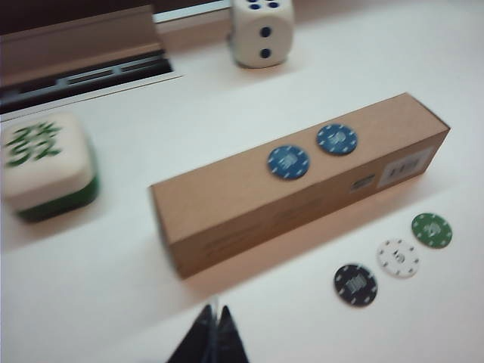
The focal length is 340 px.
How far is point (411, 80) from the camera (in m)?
0.49
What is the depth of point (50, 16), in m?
0.51
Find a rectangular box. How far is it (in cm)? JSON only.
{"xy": [302, 185], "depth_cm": 30.4}
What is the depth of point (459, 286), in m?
0.32
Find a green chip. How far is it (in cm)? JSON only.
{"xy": [431, 231], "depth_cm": 34.9}
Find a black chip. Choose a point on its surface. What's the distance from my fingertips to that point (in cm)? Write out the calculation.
Where the fingertips would meet: at (214, 319), depth ≈ 9.5 cm
Black chip: at (355, 284), depth ≈ 31.8 cm
Ahead = object depth - fingertip depth = 31.8 - 9.5 = 22.3 cm
Right of the fingertips ≈ 10.8 cm
Down from the fingertips ≈ 5.7 cm
Distance = √(ahead² + right² + down²) = √(22.3² + 10.8² + 5.7²) = 25.4 cm
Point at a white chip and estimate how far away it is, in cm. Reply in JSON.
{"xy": [398, 258], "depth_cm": 33.2}
